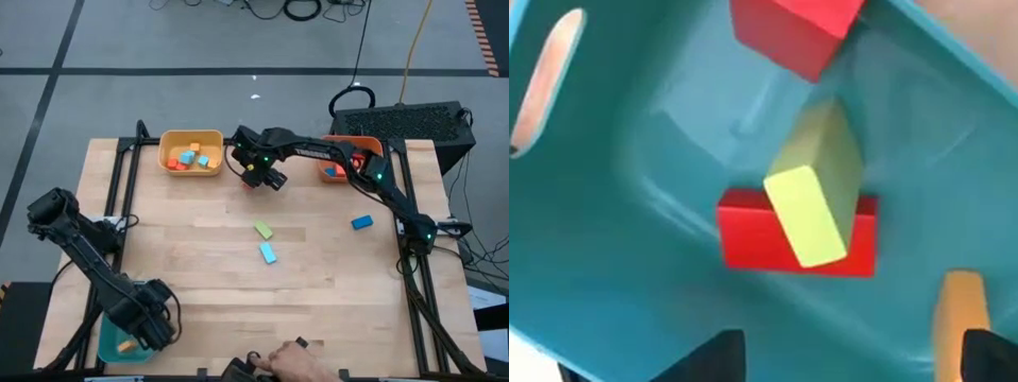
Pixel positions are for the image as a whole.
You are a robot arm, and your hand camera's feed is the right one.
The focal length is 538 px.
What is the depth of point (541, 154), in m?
0.16
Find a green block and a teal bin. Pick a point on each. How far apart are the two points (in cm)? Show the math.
Green block: at (810, 209), depth ≈ 14.8 cm
Teal bin: at (599, 293), depth ≈ 19.1 cm
Offset across the image ≈ 7.9 cm
Depth offset = 19.1 - 14.8 = 4.3 cm
Total distance = sqrt(offset across the image^2 + depth offset^2) = sqrt(7.9^2 + 4.3^2) = 9.0 cm
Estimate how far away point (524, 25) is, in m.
0.11
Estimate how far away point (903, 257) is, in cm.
22.4
